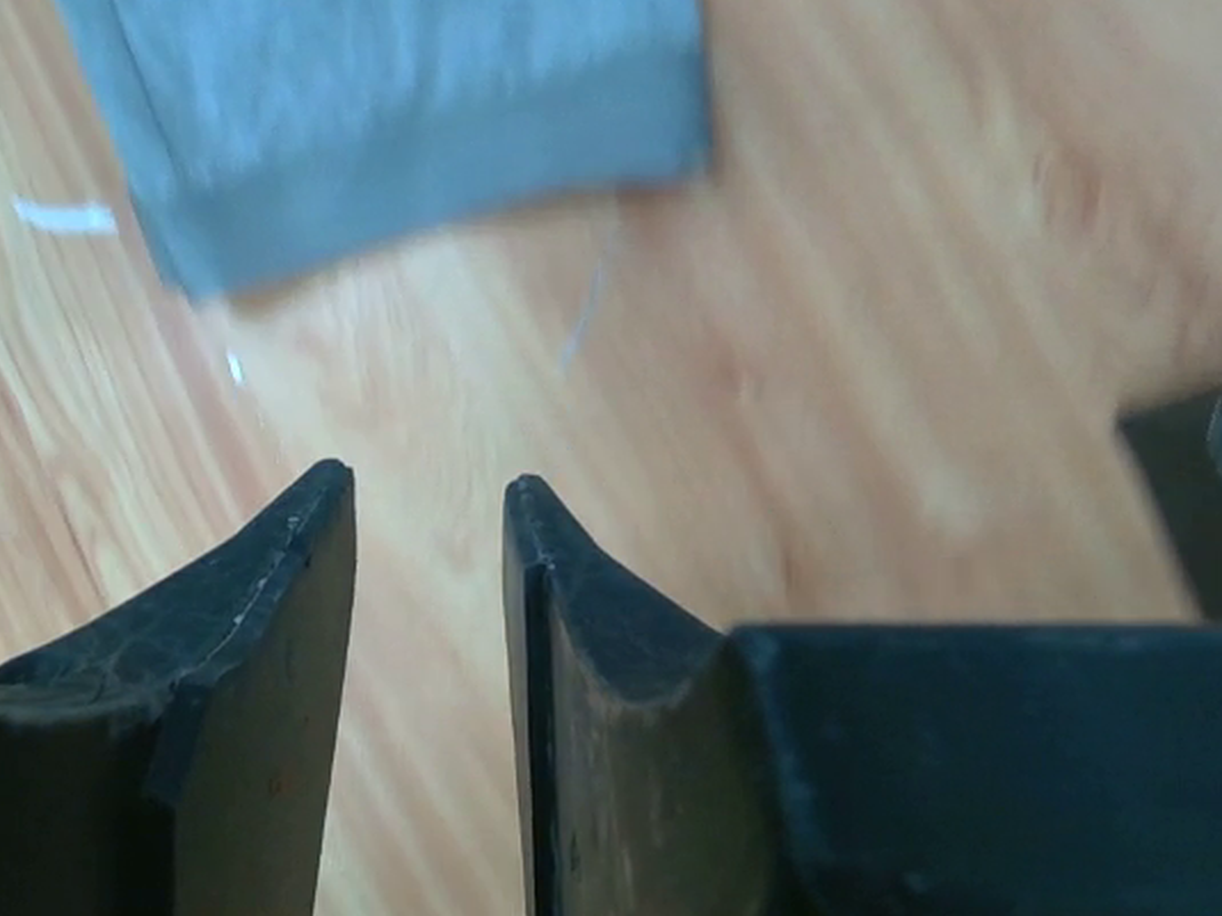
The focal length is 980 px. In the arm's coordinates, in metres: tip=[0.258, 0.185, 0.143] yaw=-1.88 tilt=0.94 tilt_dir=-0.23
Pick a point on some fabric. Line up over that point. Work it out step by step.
Fabric: at (384, 21)
Going straight down, the gripper lands at: (498, 460)
Offset right in the image ≈ -0.029 m
Offset up in the image ≈ 0.121 m
Image right, in the arm's axes = (cos(yaw), sin(yaw)) = (cos(-1.88), sin(-1.88)) = (-0.304, -0.953)
Image up, in the arm's axes = (-sin(yaw), cos(yaw)) = (0.953, -0.304)
Move = offset right · image right + offset up · image up = -0.029 · (-0.304, -0.953) + 0.121 · (0.953, -0.304) = (0.124, -0.009) m
Goal = tip + move = (0.258, 0.185) + (0.124, -0.009) = (0.382, 0.176) m
Length of the move = √(0.124² + (-0.009)²) = 0.124 m
Lined up to begin with (within 0.02 m)? 0.124 ≥ 0.02, so no
